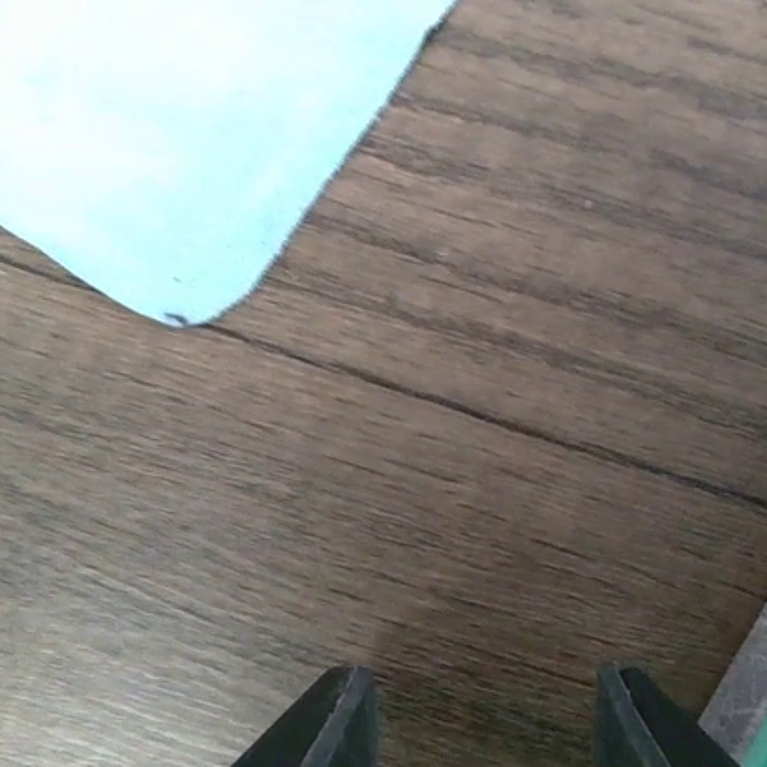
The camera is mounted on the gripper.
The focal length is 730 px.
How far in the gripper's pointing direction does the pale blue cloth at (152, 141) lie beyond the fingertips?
1.8 inches.

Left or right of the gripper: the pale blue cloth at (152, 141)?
Left.

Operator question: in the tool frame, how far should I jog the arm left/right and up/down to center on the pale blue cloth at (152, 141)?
Left: 2.0 inches; up: 2.7 inches.

